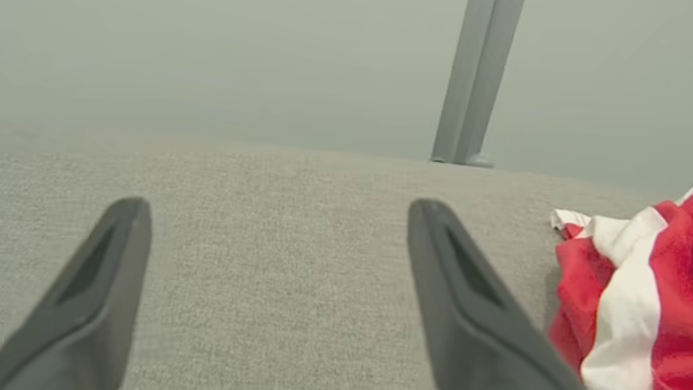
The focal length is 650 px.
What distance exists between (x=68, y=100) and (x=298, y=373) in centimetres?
64.0

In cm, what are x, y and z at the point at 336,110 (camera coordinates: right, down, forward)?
(-1.3, -10.9, 84.1)

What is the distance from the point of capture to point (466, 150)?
89.2 cm

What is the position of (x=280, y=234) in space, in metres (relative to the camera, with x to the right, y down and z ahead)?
(-0.039, 0.023, 0.389)

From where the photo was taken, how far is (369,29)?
0.794m

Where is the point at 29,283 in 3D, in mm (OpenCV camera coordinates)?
(-160, 45, 312)

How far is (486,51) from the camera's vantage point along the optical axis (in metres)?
0.830

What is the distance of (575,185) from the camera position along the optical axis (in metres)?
0.544

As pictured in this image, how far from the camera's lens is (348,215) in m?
0.420

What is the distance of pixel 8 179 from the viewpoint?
1.312 ft

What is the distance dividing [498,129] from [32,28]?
23.93 inches

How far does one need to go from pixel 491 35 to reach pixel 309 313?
589 mm

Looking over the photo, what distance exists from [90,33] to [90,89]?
0.238ft

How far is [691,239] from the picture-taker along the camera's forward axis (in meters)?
0.323

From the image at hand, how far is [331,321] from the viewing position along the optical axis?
32.5cm

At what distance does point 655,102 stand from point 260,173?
626 mm

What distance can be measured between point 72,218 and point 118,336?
1.022ft

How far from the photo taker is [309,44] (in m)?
0.796
